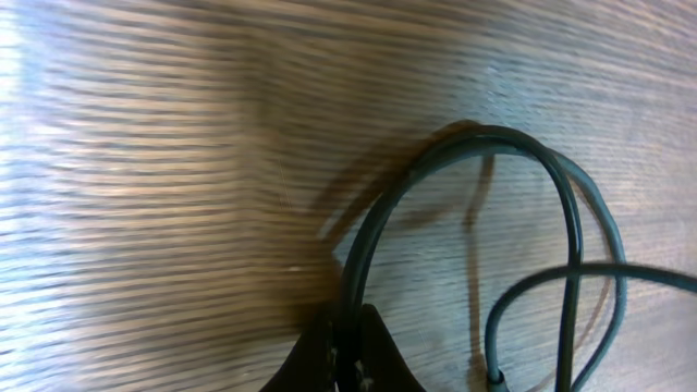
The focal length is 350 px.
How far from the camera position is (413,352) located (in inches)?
4.71

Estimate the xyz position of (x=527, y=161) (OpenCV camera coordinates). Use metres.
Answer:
(0.055, -0.011, 0.109)

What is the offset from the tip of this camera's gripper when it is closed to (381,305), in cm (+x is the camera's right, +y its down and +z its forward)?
(1.1, -0.2, 1.0)

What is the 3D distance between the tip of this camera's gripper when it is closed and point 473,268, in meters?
0.048

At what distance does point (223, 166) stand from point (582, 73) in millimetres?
106

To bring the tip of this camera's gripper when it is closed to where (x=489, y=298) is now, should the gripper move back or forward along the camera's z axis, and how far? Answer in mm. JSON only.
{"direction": "forward", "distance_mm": 31}

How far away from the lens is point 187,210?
2.82 inches

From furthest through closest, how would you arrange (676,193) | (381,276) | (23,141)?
(676,193) → (381,276) → (23,141)

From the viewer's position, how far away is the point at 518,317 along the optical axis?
5.52 inches

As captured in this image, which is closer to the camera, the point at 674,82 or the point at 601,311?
the point at 674,82

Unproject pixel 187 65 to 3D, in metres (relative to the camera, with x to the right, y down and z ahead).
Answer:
(-0.029, -0.023, 0.063)

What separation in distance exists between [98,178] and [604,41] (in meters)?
0.135

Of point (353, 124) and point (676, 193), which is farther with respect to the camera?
point (676, 193)

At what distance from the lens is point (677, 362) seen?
0.837 feet

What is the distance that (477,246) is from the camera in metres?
0.113

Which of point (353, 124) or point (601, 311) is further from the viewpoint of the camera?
point (601, 311)

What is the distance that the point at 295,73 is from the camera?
0.071 m

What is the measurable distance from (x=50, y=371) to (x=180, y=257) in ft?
0.113

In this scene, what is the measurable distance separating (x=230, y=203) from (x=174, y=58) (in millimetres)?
29

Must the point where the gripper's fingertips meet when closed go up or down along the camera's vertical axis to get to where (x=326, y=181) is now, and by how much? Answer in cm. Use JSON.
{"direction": "up", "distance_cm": 3.7}

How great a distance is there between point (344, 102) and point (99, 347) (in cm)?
7.4

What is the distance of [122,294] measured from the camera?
7.2 cm

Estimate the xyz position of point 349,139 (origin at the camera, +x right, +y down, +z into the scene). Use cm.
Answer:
(0.0, -1.3, 8.1)

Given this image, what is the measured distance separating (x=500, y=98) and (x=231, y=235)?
0.078m

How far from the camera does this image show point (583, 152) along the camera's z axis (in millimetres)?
119

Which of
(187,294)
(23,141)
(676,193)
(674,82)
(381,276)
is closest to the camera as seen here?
(23,141)

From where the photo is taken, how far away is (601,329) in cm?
17.9
